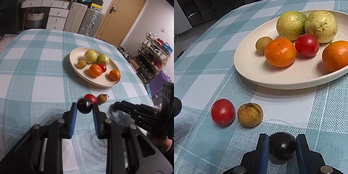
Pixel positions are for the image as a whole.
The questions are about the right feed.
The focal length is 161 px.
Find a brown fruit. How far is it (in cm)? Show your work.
Location: (250, 114)
Endpoints: (238, 118), (263, 112)
Apparent size = sqrt((263 - 238)^2 + (118 - 112)^2) = 26 px
Real size: about 2.8 cm
Depth = focal length * real size / apparent size = 161 * 2.8 / 26 = 17.3 cm
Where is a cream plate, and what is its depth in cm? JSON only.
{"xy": [300, 82], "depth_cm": 16.5}
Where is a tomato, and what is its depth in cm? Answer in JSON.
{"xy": [222, 111], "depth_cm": 17.8}
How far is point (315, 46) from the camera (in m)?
0.208
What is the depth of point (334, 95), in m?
0.177
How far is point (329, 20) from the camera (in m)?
0.202
